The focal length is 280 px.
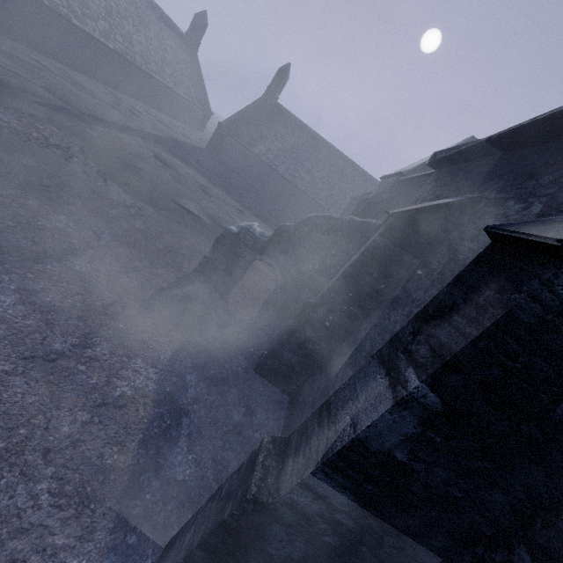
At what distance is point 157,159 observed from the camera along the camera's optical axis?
16641 mm

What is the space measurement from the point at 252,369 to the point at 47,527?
4.41m

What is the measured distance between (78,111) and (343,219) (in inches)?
609

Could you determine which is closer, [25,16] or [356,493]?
[356,493]

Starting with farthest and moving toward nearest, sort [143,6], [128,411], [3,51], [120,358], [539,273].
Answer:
[143,6]
[3,51]
[120,358]
[128,411]
[539,273]

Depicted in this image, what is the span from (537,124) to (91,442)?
7.70 m

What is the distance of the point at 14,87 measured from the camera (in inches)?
472

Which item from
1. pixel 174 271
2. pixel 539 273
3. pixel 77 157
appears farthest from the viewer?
pixel 77 157

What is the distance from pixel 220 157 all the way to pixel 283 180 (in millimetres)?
7748

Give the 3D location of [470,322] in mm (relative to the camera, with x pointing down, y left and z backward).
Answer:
(224, -1033, -1541)

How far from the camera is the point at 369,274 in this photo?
5.74 m

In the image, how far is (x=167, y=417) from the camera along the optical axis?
185 inches

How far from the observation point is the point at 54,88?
15281mm

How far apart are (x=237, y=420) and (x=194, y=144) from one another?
30.8 m

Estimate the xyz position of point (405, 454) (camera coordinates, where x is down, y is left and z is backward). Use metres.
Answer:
(1.07, -0.77, -1.73)

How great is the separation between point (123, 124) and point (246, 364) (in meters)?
19.1

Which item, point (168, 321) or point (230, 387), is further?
point (168, 321)

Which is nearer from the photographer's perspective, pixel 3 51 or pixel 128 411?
pixel 128 411

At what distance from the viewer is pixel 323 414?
2320 millimetres

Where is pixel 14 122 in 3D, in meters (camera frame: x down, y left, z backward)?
(-5.38, 9.04, -9.53)

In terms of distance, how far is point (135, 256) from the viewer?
25.3 ft

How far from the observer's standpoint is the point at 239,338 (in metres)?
7.67

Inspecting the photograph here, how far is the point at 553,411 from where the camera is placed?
148 cm
